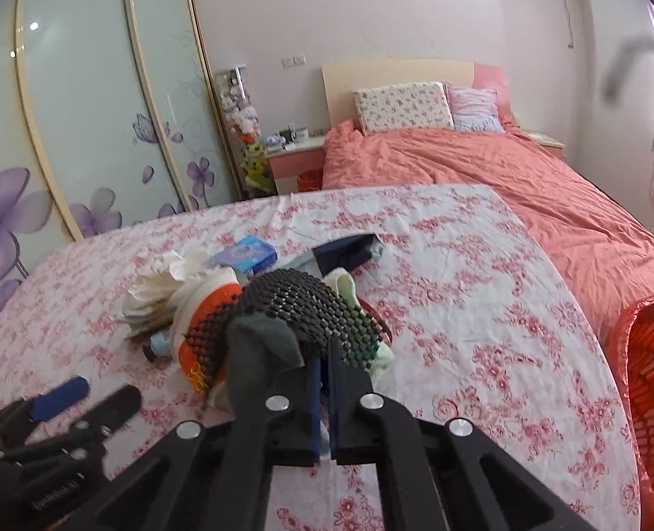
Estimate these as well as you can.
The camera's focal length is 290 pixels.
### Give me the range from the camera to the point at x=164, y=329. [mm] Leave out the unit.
227

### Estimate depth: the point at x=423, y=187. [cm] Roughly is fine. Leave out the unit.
42

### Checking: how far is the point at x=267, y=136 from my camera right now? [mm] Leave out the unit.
2143

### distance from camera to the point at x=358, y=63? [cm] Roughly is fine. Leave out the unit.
173

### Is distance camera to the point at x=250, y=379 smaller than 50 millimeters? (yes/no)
No

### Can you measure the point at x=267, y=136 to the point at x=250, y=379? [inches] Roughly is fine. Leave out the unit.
93

